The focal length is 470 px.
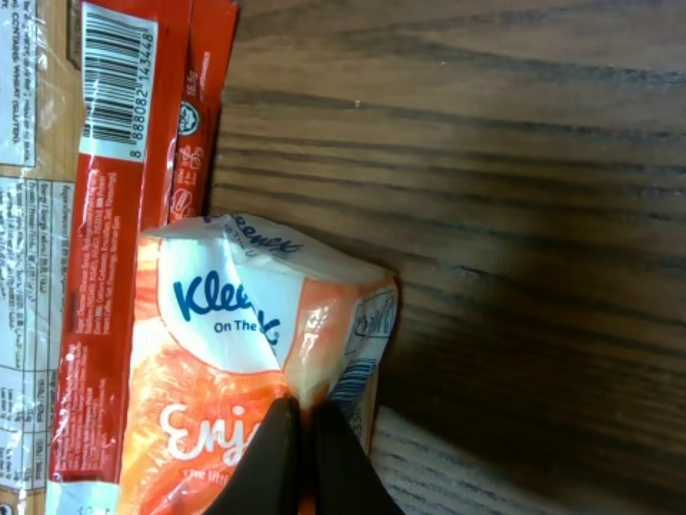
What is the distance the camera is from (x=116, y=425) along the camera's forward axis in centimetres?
11.4

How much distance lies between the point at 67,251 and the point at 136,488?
58 mm

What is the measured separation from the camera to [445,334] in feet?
0.327

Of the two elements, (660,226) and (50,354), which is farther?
(50,354)

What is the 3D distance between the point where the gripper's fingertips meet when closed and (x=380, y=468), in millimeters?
25

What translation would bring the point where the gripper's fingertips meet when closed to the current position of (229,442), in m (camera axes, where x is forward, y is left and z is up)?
(-0.002, 0.016, -0.003)

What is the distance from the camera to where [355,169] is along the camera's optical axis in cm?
10.4

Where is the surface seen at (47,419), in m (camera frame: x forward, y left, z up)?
(0.113, 0.075, -0.041)

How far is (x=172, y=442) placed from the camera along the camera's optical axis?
9.7 cm

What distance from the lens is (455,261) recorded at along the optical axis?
0.320ft

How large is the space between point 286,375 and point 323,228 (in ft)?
0.119

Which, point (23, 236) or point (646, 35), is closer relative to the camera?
point (646, 35)

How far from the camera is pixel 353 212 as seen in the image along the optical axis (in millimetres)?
105

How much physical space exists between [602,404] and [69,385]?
0.389 feet

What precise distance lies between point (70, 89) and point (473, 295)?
0.100 metres

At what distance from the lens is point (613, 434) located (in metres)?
0.090

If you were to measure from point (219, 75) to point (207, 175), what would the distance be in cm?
2.5

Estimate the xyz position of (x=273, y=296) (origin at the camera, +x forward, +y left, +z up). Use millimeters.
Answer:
(86, 13, -7)

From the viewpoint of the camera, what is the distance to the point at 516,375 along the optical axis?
0.095 meters

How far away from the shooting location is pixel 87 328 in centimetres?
10.9

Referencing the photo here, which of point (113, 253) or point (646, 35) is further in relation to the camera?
point (113, 253)

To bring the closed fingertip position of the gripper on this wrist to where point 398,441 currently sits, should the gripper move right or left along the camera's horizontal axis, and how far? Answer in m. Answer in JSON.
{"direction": "right", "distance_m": 0.019}

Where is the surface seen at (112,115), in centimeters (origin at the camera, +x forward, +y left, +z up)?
(10.3, 5.3, 3.3)

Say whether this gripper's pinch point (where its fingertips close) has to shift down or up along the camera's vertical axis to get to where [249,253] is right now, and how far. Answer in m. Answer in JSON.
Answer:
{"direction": "up", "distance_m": 0.035}

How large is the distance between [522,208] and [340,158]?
4.0 cm
